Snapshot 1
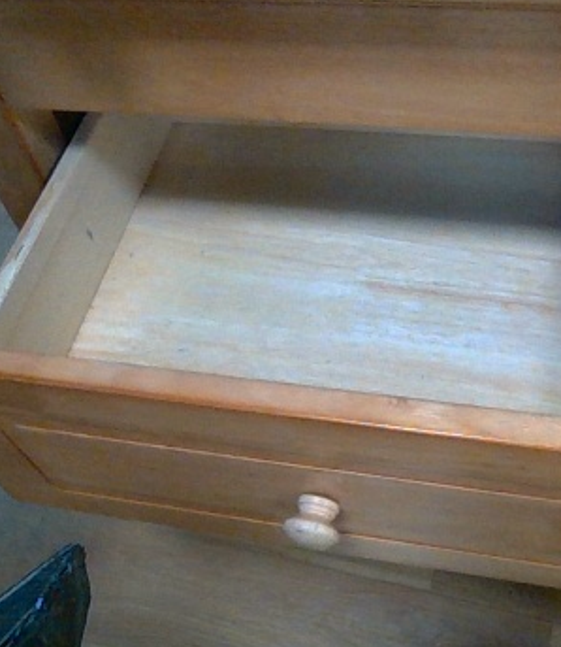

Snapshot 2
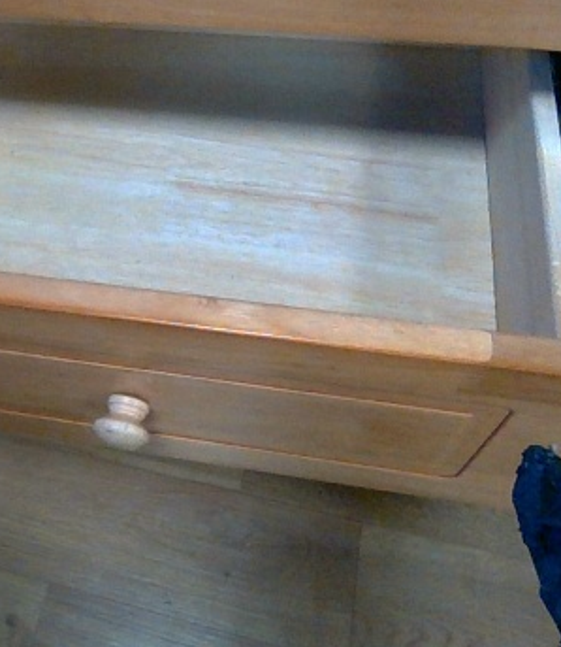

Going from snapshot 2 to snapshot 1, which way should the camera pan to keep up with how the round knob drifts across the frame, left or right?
right

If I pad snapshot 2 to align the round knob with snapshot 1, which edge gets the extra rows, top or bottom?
top

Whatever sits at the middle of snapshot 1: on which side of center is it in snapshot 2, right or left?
left

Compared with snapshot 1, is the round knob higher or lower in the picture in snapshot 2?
higher

